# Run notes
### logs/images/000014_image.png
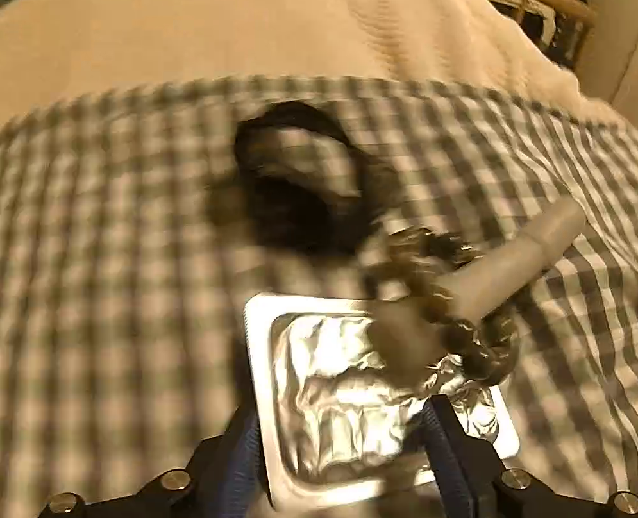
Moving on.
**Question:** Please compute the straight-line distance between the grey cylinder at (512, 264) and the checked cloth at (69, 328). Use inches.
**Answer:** 6.9 inches

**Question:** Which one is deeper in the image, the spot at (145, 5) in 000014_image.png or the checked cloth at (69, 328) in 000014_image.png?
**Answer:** the spot at (145, 5) in 000014_image.png

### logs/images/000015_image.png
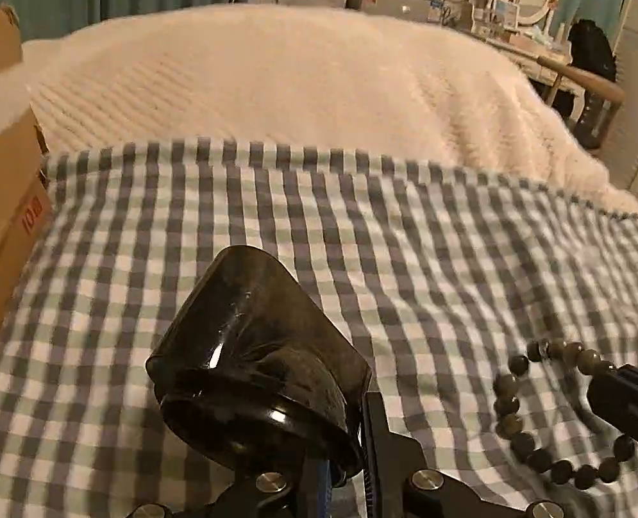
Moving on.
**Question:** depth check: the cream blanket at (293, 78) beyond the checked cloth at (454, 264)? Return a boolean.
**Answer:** true

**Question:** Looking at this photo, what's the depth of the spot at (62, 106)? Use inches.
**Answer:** 11.2 inches

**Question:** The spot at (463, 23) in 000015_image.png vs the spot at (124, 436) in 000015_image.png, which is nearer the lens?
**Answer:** the spot at (124, 436) in 000015_image.png

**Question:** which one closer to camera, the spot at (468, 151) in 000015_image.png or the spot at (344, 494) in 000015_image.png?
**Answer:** the spot at (344, 494) in 000015_image.png

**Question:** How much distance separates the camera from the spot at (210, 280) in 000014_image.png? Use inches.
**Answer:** 6.0 inches

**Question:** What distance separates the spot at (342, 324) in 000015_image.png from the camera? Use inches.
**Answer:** 7.7 inches

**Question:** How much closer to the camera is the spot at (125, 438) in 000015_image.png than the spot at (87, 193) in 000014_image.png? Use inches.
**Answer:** 1.6 inches

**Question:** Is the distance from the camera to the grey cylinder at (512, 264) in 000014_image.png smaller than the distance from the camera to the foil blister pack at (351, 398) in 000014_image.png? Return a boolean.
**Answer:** false

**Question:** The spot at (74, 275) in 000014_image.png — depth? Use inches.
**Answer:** 5.7 inches

